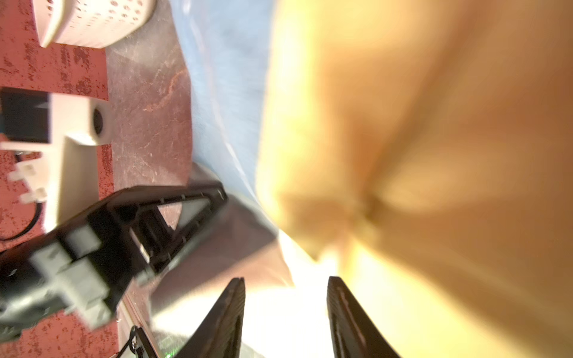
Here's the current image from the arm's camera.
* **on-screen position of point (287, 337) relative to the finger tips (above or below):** below
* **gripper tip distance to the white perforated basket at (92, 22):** 35.5 cm
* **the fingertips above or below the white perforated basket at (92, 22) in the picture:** below
